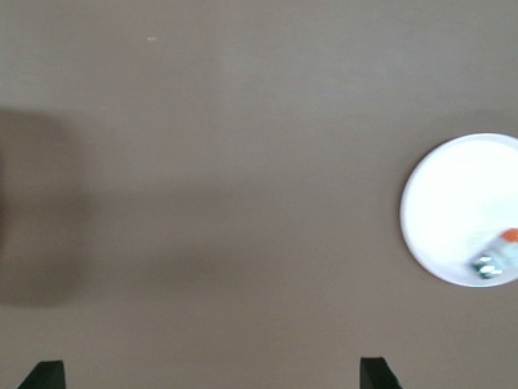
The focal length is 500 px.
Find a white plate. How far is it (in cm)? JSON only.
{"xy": [485, 184], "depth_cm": 59.7}
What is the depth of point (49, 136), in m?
0.633
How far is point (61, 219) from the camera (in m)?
0.645
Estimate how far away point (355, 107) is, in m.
0.602
